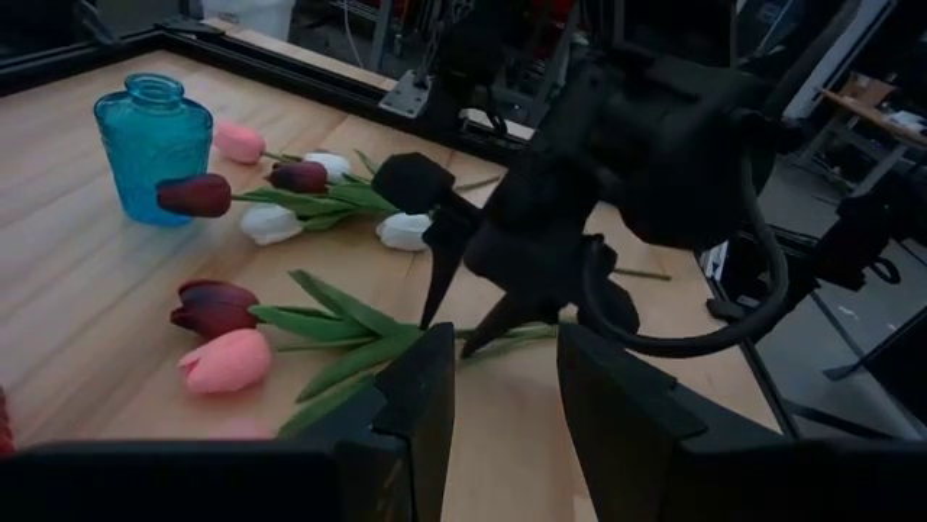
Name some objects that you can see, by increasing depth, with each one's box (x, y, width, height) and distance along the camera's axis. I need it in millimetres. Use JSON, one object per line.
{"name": "pink tulip", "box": [178, 329, 94, 65], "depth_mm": 259}
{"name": "dark red tulip", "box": [169, 280, 90, 59], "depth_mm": 273}
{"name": "blue glass vase", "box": [94, 72, 119, 154], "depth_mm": 314}
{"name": "dark red tulip", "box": [158, 174, 74, 44], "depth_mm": 327}
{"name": "white tulip", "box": [239, 203, 64, 43], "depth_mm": 363}
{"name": "dark red tulip", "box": [267, 161, 60, 33], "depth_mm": 390}
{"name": "white tulip", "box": [304, 152, 48, 32], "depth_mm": 428}
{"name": "pink tulip", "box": [213, 122, 75, 43], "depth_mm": 440}

